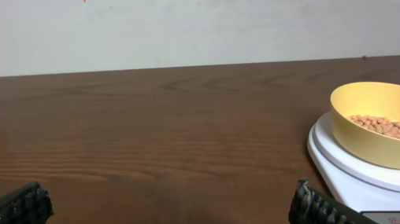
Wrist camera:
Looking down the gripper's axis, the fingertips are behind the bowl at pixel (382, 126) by 0.183m.
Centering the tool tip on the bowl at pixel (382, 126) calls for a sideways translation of 0.242m to the right.
